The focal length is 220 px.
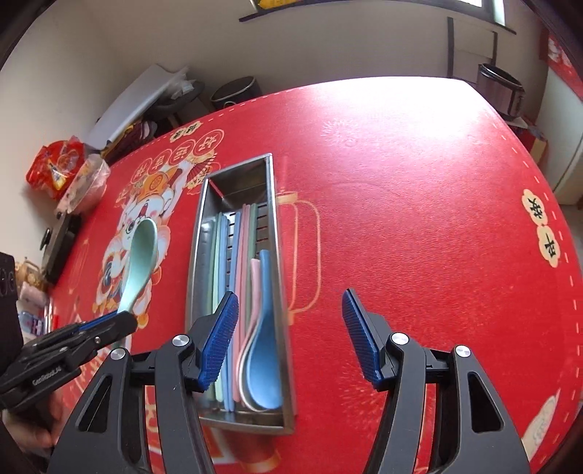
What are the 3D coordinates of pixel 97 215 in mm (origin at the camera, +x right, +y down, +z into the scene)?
(-525, -74, 456)

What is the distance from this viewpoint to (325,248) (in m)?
0.225

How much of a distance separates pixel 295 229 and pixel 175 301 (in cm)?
17.2

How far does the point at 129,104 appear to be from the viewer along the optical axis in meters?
0.723

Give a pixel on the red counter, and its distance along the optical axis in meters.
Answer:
[419,219], 0.207 meters

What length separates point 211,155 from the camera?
0.371 metres

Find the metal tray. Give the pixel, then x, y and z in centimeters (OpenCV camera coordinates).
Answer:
(275, 233), at (-1.0, -0.8, 20.0)

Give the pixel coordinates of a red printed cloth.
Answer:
[401, 190]

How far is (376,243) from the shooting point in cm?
21.0

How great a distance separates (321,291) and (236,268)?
9.5cm

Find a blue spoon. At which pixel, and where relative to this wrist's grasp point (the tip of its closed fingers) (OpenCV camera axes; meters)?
(264, 368), offset (-0.020, 0.066, 0.033)

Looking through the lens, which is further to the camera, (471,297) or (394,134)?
(394,134)

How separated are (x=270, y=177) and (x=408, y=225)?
15.5 centimetres

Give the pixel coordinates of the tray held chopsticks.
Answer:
(239, 263)

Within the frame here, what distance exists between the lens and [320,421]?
0.148 meters

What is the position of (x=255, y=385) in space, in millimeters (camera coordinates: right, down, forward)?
(-25, 112, 150)

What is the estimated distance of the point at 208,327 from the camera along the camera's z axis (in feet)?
0.290

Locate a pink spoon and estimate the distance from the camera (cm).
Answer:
(254, 288), 20.3 cm

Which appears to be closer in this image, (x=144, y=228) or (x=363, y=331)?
(x=363, y=331)

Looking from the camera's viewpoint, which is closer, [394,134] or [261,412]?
[261,412]

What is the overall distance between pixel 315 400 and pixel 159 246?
0.291 meters

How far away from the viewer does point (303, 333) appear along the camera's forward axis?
0.192 m

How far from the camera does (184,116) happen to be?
105.6cm
